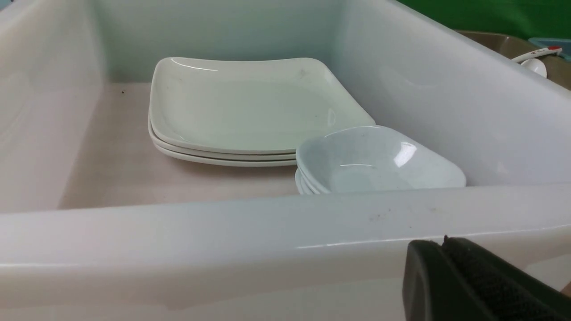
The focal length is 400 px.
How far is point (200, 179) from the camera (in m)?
0.39
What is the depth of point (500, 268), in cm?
10.1
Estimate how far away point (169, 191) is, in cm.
37.3
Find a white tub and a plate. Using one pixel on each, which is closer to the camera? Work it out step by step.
White tub: pixel (294, 257), depth: about 13.3 cm
Plate: pixel (233, 107), depth: about 49.1 cm
Compare the depths: 13.3 < 49.1
Closer to the camera: white tub
